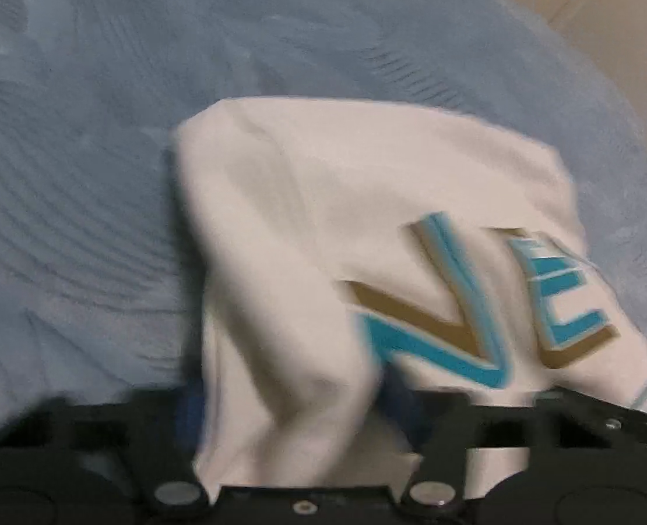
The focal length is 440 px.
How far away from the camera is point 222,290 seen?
0.392 feet

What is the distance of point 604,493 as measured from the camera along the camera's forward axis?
0.171 feet

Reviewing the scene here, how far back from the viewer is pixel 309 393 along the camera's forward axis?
109mm

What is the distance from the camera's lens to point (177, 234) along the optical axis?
0.142 m

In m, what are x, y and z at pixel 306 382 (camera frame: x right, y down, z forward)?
(-0.004, 0.031, 0.109)

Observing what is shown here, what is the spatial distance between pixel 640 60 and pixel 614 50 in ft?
0.715

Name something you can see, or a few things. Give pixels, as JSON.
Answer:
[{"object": "white garment", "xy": [357, 210]}, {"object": "blue bedspread", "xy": [6, 146]}]

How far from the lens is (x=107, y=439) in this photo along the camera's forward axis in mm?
76

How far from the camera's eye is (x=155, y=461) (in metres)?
0.065

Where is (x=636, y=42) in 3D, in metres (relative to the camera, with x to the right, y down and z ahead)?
(1.665, -1.161, 1.612)

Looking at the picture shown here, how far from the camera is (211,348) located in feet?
0.370

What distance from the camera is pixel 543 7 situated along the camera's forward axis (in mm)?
2105
